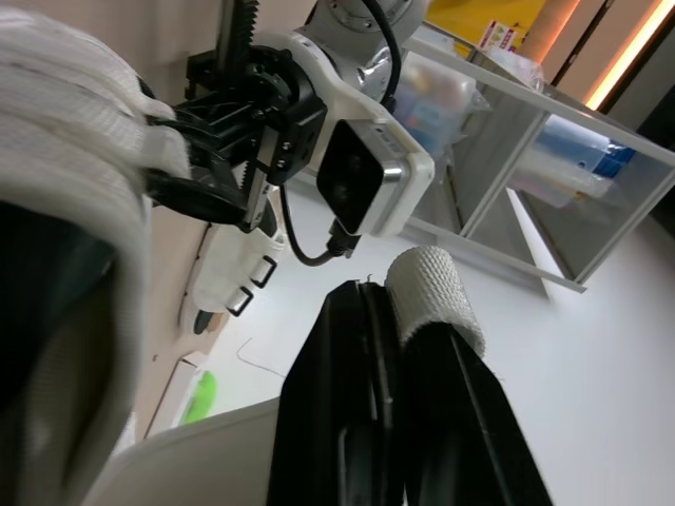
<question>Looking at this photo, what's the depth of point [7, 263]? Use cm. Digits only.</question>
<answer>8.5</answer>
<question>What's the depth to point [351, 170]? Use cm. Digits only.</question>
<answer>18.0</answer>
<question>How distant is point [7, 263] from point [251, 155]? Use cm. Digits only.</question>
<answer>12.3</answer>
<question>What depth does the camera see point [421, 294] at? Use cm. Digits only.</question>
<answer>7.4</answer>
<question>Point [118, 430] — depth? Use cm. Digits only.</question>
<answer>10.2</answer>
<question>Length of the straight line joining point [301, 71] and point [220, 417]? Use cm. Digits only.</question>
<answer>15.5</answer>
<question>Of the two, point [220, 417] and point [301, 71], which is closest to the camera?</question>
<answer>point [220, 417]</answer>
